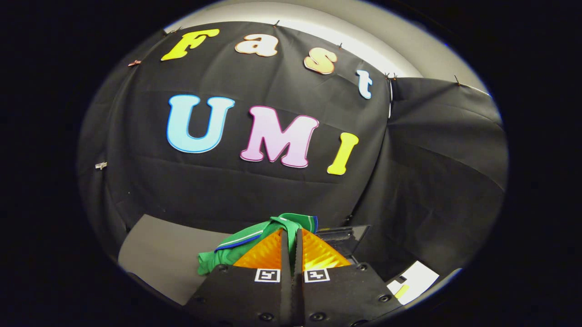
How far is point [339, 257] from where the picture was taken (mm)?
~84mm

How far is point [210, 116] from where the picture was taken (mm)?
~564mm

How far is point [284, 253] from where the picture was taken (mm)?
~94mm

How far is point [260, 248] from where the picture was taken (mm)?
~100mm

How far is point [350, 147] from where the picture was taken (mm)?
~899mm

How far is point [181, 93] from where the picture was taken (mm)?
~448mm

